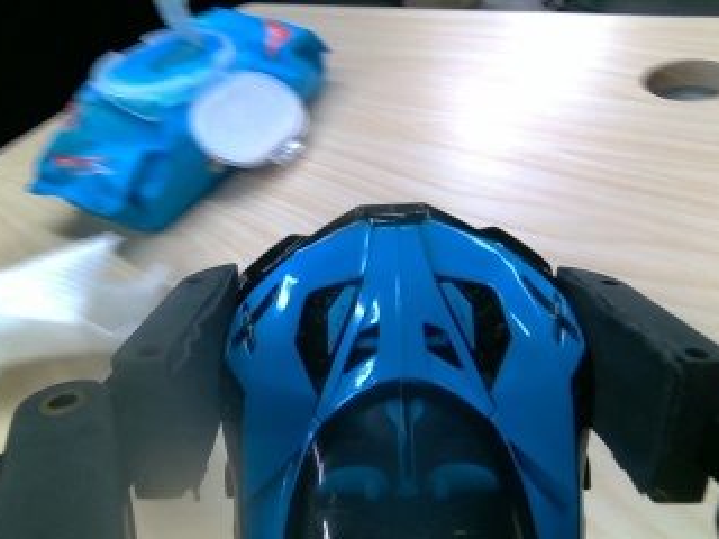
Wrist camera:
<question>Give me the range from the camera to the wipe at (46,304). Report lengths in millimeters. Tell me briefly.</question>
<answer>It's about 234 mm away.</answer>
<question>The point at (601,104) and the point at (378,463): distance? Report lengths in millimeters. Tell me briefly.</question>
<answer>Estimated: 306 mm.</answer>
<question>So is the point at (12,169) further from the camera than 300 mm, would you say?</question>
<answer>Yes</answer>
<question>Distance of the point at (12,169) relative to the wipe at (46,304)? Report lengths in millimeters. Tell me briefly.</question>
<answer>Straight line: 319 mm.</answer>
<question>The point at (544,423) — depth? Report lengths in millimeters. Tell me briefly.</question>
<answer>That's 70 mm.</answer>
